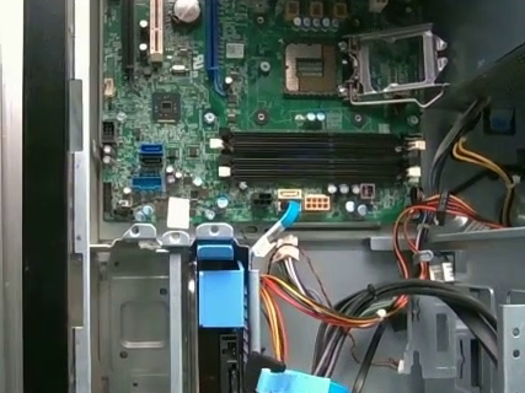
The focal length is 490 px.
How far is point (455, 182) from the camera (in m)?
0.390
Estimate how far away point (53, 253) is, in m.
0.206
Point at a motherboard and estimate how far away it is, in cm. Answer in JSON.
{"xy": [272, 71], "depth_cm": 37.4}
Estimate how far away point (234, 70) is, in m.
0.372
